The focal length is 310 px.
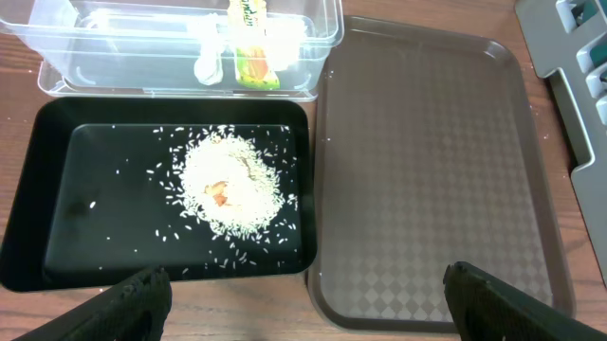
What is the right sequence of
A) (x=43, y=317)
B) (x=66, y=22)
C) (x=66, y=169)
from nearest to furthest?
(x=43, y=317) → (x=66, y=169) → (x=66, y=22)

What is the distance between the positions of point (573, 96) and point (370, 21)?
296mm

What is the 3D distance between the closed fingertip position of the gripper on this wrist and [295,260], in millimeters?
235

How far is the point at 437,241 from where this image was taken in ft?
1.154

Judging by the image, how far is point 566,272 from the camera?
0.351 meters

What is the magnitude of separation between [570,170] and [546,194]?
0.066m

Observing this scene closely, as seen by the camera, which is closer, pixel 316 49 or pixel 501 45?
pixel 316 49

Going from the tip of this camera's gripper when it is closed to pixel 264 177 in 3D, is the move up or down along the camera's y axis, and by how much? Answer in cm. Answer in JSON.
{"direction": "up", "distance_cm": 2.6}

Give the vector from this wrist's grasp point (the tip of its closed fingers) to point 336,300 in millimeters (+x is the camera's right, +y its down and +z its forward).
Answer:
(32, 99, 219)

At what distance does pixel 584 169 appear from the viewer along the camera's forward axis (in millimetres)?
393

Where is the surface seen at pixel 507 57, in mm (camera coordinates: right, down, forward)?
(303, -171, 458)

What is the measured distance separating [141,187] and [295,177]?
6.50 inches

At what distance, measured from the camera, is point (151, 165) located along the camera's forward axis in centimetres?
33.5

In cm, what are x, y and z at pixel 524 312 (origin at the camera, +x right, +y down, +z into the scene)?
(4.6, 2.9, 6.4)

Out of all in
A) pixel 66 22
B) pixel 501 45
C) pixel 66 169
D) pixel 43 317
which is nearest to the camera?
pixel 43 317

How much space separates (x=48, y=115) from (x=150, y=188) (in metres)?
0.123

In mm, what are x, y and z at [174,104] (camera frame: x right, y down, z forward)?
(-146, -73, 339)

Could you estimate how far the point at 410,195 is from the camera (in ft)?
1.204

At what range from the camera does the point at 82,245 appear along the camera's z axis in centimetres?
29.8

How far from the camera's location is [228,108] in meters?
0.349

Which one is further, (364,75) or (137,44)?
(364,75)

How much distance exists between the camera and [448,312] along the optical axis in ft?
1.067

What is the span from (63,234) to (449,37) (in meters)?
0.548

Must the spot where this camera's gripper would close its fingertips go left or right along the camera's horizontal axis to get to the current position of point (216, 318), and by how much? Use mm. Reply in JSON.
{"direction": "left", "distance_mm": 86}

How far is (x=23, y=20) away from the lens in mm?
286

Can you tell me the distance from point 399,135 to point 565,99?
0.837 feet
